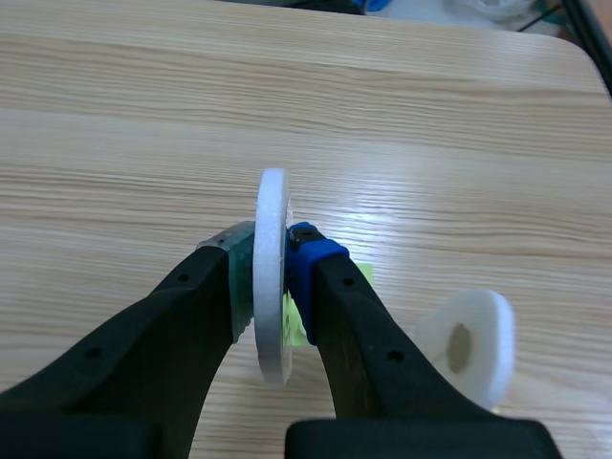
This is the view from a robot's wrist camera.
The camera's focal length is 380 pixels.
The depth of the white disc located at column 273, row 196 is 10.2 centimeters.
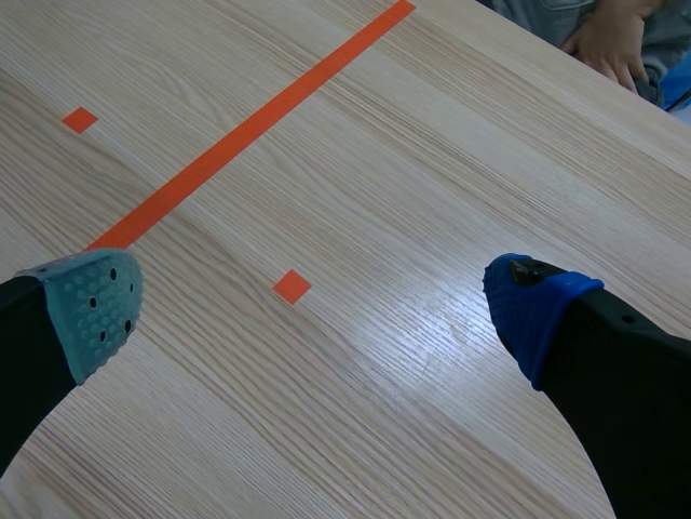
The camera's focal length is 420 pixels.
The depth of the spot at pixel column 619, row 400 is 7.2 centimeters.
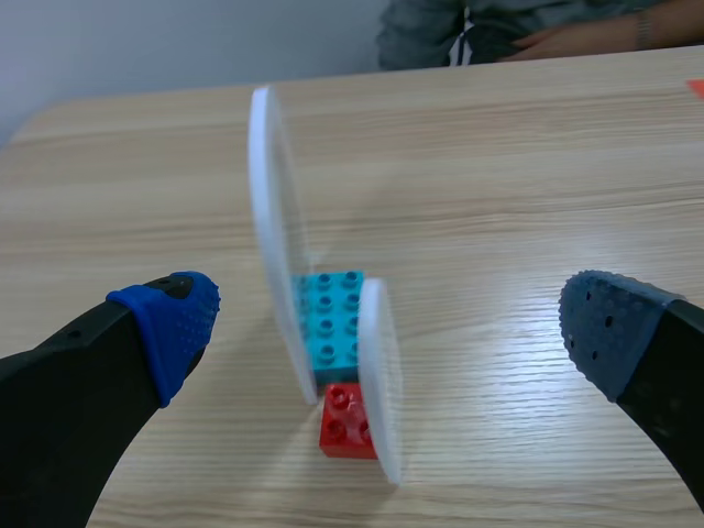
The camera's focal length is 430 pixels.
The depth of the red brick located at column 348, row 425 is 20.8 centimeters.
